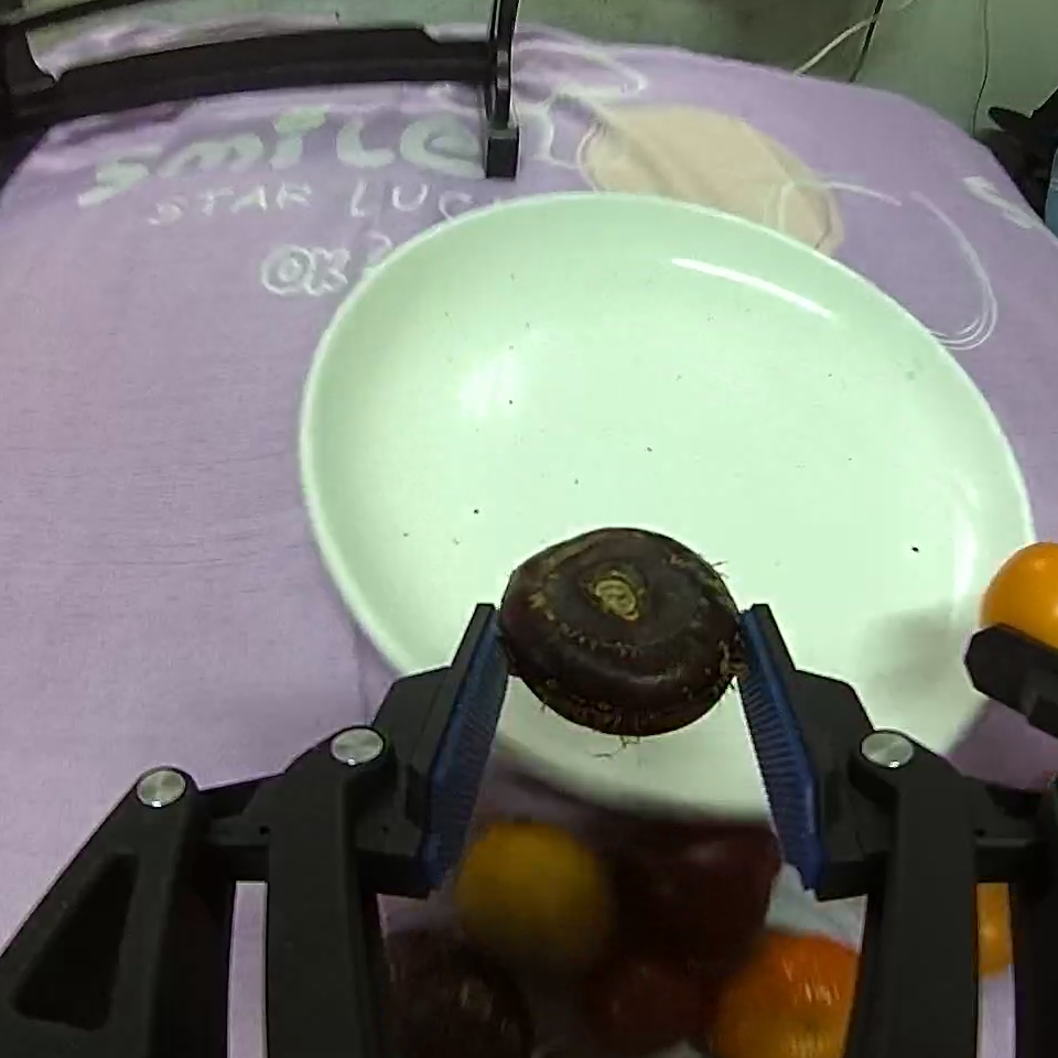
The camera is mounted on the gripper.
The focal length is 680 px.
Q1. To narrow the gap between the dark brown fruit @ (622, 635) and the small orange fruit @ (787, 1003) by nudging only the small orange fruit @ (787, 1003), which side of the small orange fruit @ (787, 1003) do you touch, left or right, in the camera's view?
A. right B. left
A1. A.

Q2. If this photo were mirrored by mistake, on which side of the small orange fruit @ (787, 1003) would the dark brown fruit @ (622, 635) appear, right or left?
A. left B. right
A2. B.

